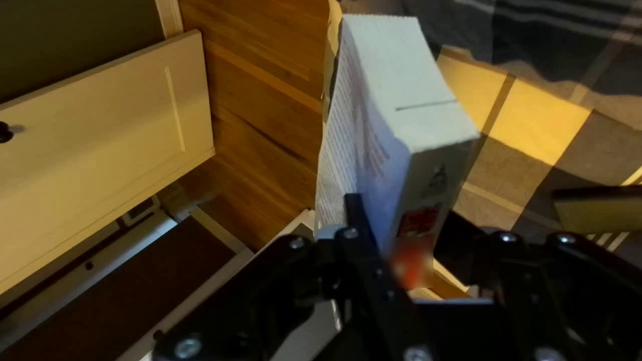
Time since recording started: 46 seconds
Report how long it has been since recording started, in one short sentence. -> It has been 46 seconds since recording started.
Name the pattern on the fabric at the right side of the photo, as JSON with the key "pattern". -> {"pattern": "plaid"}
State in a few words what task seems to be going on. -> Gripping a white boxy object
Say how far point 104,183 is from the spot at pixel 390,130. [feet] Digits only. -> 7.2
Give me the range from the camera to point 104,183. [feet] Digits only. -> 6.4
I want to know how far point 216,152 is from the camera. [feet] Digits only. -> 8.4
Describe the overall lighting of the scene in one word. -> Dim
How far does the camera sit from the spot at pixel 390,130 in feet? Digits only. -> 0.4
